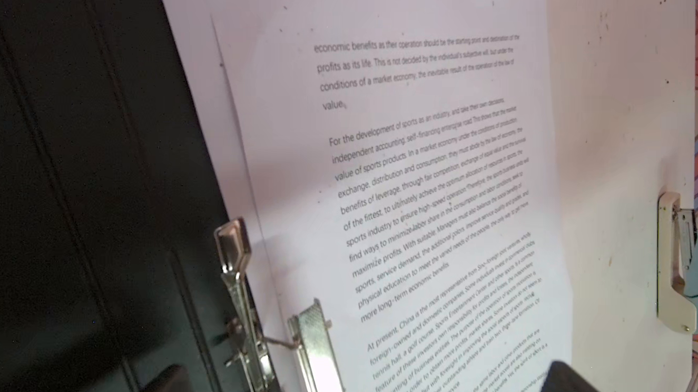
Would the files at (x=399, y=151) have to move left to line up with the gripper? -> yes
As pictured, are the gripper fingers to the right or the left of the metal clip at (x=322, y=369)? -> right
Would going 40mm forward take the gripper's fingertips beyond the files at (x=399, y=151)? -> no
With respect to the image's vertical axis, is the files at (x=399, y=151) displaced down or up from the metal clip at (x=322, y=369)? -> up
Does a forward move of 20mm leave the gripper's fingertips short of the metal clip at (x=322, y=369)? -> yes
